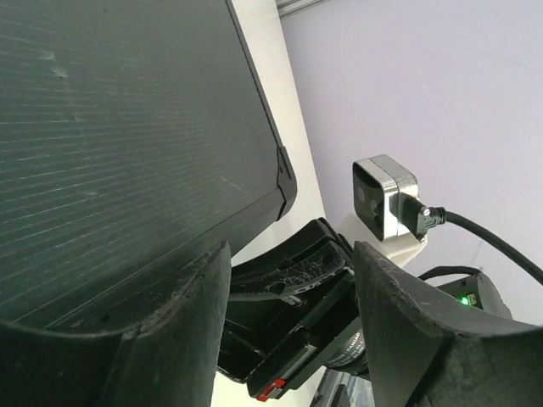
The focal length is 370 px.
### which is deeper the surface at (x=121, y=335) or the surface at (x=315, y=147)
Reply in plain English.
From the camera's viewpoint, the farther of the surface at (x=121, y=335) and the surface at (x=315, y=147) is the surface at (x=315, y=147).

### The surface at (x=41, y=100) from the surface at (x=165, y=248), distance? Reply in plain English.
Between the surface at (x=41, y=100) and the surface at (x=165, y=248), the distance is 6.6 cm.

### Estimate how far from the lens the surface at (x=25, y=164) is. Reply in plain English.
From the lens, the surface at (x=25, y=164) is about 10.9 cm away.

